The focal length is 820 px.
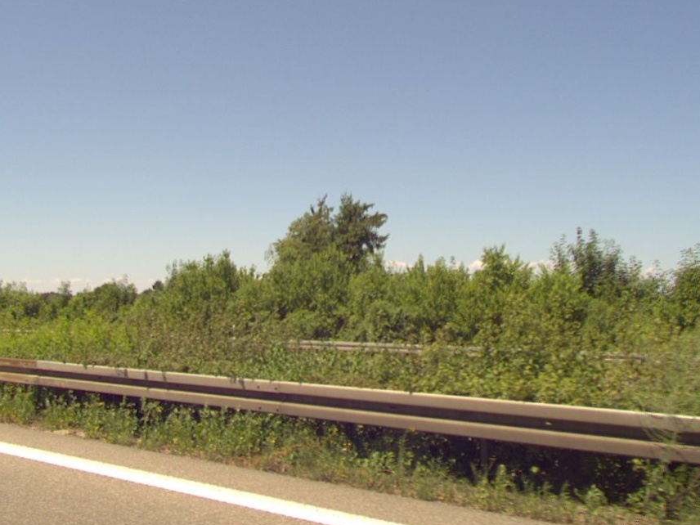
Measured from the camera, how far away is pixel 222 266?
42233mm

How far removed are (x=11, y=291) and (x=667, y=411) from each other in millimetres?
61850

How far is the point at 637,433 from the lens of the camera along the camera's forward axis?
18.6 ft

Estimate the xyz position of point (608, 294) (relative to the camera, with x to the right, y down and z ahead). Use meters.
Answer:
(10.08, 1.25, 33.46)

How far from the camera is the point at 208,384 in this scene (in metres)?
7.98

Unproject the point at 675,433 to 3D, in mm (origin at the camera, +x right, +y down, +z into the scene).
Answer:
(2087, 1080, 5516)

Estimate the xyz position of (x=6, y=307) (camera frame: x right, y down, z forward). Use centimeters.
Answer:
(-2611, 325, 5951)

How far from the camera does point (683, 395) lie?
6.35 meters

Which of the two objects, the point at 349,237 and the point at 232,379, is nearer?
the point at 232,379

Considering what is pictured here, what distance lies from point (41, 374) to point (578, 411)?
6672 mm

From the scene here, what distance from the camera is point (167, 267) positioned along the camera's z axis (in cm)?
4843

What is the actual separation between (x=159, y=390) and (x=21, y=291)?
189 feet

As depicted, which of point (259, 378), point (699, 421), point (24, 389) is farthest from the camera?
point (24, 389)

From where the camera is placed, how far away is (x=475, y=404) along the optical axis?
6243 millimetres

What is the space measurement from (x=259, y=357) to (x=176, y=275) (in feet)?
133

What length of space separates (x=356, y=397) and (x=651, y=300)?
28778mm

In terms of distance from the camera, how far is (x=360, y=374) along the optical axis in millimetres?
7046

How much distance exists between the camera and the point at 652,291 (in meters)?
33.6

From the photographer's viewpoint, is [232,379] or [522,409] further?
[232,379]

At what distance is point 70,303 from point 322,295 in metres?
25.9

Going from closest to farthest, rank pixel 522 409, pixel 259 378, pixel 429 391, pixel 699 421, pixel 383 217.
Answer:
pixel 699 421, pixel 522 409, pixel 429 391, pixel 259 378, pixel 383 217

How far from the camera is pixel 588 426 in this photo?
5.89m

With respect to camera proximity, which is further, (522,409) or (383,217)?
(383,217)
